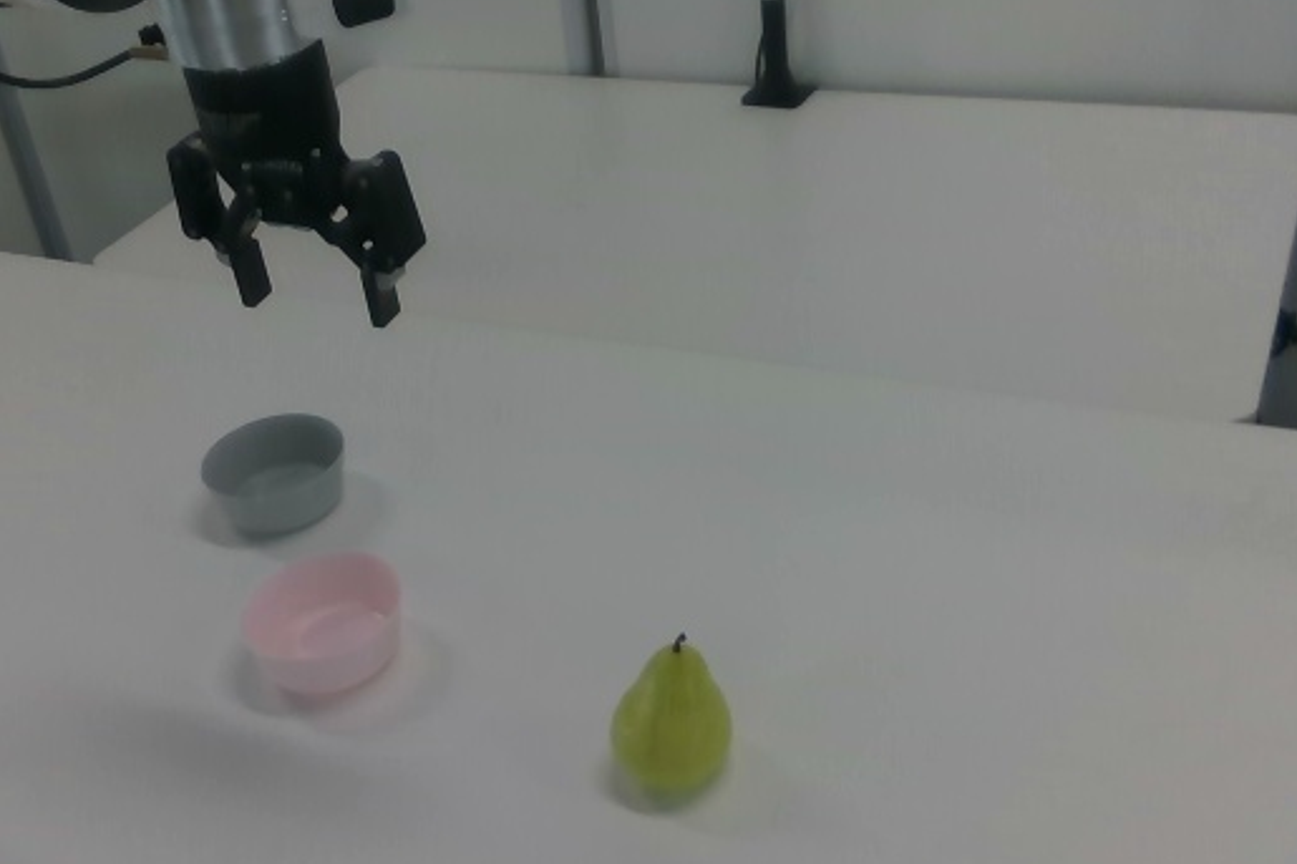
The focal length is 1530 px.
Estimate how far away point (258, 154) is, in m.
0.81
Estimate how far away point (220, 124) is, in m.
0.80
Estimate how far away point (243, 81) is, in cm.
79.0
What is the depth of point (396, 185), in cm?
83.2
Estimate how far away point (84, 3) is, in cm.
68.1
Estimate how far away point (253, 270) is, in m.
0.91
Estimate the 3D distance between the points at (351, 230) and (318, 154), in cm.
4.7
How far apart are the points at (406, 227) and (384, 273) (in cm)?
2.9
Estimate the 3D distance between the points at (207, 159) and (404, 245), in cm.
12.8
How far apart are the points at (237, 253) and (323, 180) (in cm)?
9.9
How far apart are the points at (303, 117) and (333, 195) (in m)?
0.05
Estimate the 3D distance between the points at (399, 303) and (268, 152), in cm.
12.0
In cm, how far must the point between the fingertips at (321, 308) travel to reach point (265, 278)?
4.5
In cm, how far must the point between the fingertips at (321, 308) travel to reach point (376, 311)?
5.1
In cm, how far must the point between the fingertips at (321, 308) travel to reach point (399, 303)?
5.8
